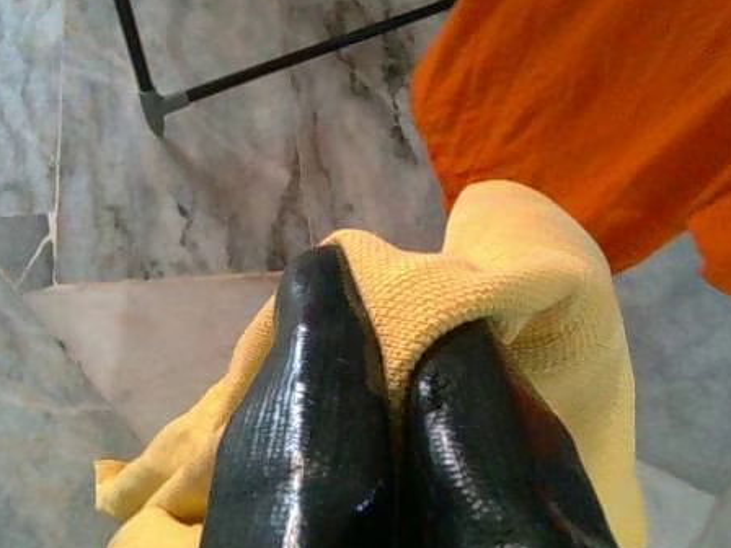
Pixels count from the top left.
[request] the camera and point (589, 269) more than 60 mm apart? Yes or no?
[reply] yes
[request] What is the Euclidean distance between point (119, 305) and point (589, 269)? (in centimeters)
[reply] 72.2
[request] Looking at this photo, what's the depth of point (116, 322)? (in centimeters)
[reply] 74.2
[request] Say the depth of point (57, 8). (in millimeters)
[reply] 881
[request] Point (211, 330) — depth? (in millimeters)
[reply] 763
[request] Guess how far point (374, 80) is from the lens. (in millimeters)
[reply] 957
